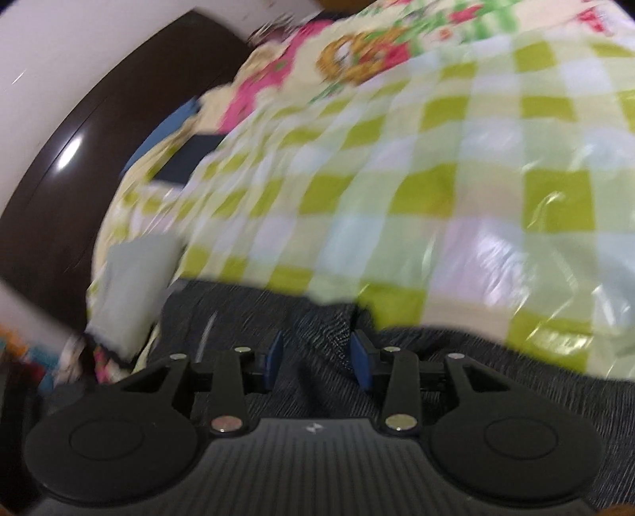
### Please report the distance between the lens and pixel (196, 76). Roughly is fine.
The estimated depth of pixel (196, 76) from the camera is 1052 mm.

### Depth ordering question: pixel (306, 239) in front of pixel (335, 45) relative to the camera? Return a boolean.
True

### Pixel (484, 303) — depth? Roughly is fine.
Along the camera's viewing axis, pixel (484, 303) is 157 mm out.

### Is pixel (299, 229) or pixel (339, 46) the nearer one?
Of the two, pixel (299, 229) and pixel (339, 46), the one nearest the camera is pixel (299, 229).

### how far is pixel (196, 76) from pixel (335, 45) in real life
Roughly is fine.
Measured in 3D, the distance from pixel (335, 45) to pixel (196, 76) is 807 mm.

### Work out how far pixel (334, 195) is from the camera's viewpoint. Roughly is fine.
By my estimate, pixel (334, 195) is 289 mm from the camera.

### How far from pixel (334, 195) is pixel (339, 46)? Roughly is fine.
Measured point to point, pixel (339, 46) and pixel (334, 195) are 541 mm apart.

